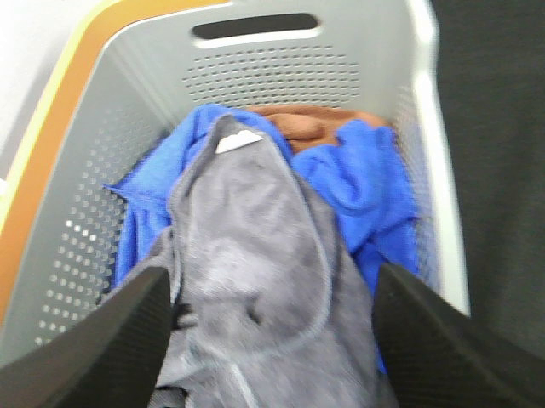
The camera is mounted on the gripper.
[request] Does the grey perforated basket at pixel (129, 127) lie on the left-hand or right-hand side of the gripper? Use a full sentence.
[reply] The grey perforated basket at pixel (129, 127) lies to the gripper's left.
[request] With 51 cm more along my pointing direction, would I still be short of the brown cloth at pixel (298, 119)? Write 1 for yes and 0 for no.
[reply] 0
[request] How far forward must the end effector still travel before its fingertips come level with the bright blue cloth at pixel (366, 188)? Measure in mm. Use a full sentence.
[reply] Looking down the gripper's axis, the fingertips are behind the bright blue cloth at pixel (366, 188) by 200 mm.
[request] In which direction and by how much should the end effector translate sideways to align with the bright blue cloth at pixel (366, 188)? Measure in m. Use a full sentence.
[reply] To line the gripper up with the bright blue cloth at pixel (366, 188), it needs to move 0.077 m to the right.
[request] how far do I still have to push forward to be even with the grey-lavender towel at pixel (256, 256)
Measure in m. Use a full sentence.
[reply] Counting only the direction the gripper points, the grey-lavender towel at pixel (256, 256) is ahead of the jaw tips by 0.155 m.
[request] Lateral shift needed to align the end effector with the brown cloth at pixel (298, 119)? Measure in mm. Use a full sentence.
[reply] Compared with the fingertips, the brown cloth at pixel (298, 119) sits off to the side by 32 mm to the right.
